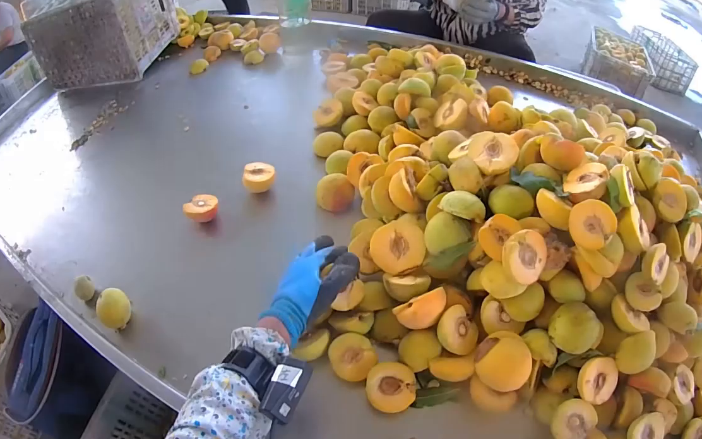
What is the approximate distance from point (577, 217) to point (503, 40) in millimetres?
978

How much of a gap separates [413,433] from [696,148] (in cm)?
110.6

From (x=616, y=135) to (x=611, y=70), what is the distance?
1.299 meters

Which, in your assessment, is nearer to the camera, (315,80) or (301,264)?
(301,264)

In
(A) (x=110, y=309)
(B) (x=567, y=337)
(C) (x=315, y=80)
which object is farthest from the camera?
(C) (x=315, y=80)

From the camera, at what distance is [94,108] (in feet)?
3.261

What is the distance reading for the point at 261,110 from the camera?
0.914 meters

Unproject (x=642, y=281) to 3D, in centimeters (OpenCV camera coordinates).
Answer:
(37.9, 8.1, 40.0)

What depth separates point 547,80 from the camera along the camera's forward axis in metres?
0.960

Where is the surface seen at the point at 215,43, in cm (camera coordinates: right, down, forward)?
(-47.0, -58.1, 115.8)

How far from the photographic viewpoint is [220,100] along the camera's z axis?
94.6 cm

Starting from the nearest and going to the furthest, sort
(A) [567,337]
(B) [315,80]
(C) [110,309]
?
(A) [567,337] < (C) [110,309] < (B) [315,80]

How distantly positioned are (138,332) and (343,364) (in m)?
0.349

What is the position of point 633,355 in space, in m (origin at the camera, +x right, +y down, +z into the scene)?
(0.351, 0.174, 0.373)

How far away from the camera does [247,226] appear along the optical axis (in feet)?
2.353

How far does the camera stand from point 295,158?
30.80 inches

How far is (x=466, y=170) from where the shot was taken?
510 mm

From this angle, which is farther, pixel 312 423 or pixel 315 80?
pixel 315 80

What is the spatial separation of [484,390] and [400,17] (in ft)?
3.770

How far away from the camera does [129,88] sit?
3.362 ft

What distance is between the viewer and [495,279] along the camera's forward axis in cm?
44.1

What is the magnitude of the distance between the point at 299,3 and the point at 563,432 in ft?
3.990
